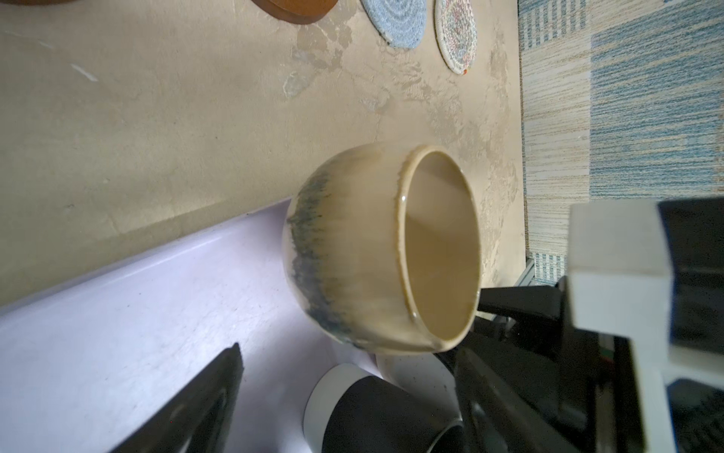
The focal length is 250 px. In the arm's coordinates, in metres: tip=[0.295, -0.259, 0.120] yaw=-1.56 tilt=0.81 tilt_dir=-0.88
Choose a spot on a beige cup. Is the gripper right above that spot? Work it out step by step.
Beige cup: pixel (383, 236)
Going straight down, the gripper lands at: (248, 299)
Gap right in the picture ≈ 0.007 m
Gap up in the picture ≈ 0.045 m
Picture right, in the arm's axes = (cos(yaw), sin(yaw)) = (cos(-1.56), sin(-1.56)) = (0.011, -1.000)
Picture up, in the arm's axes = (-sin(yaw), cos(yaw)) = (1.000, 0.011)
Move = gap right × picture right + gap up × picture up = 0.007 × (0.011, -1.000) + 0.045 × (1.000, 0.011) = (0.045, -0.007) m
Goal = tip + move = (0.295, -0.259) + (0.045, -0.007) = (0.340, -0.266) m
Distance to move = √(0.045² + (-0.007)²) = 0.046 m
Lined up (within 0.02 m)? 0.046 ≥ 0.02, so no
